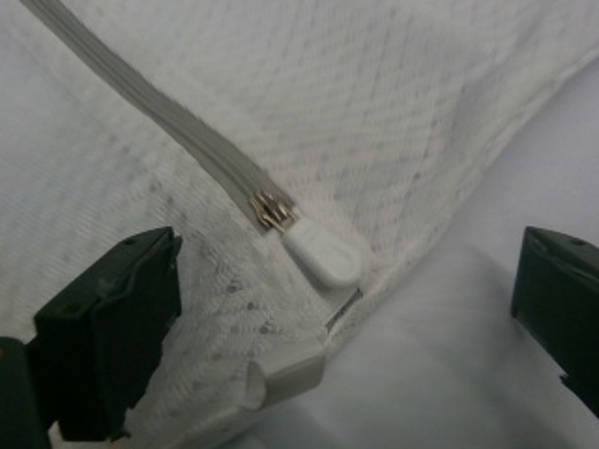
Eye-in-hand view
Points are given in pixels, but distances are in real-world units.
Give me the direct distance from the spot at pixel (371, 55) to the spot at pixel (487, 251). 7.1 cm
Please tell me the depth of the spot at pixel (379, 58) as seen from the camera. 12.9 cm
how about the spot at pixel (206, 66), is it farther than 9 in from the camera no
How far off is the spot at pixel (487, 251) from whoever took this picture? 11.6 cm
